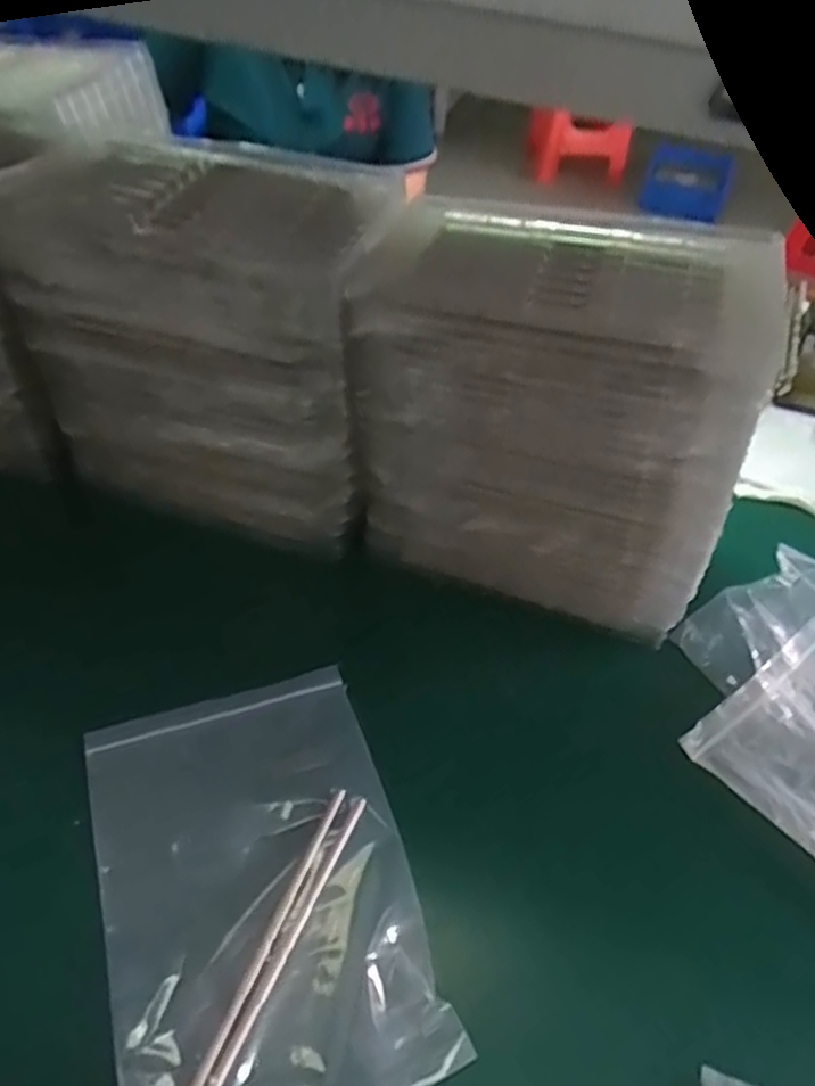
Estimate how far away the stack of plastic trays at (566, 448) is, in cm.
63.3
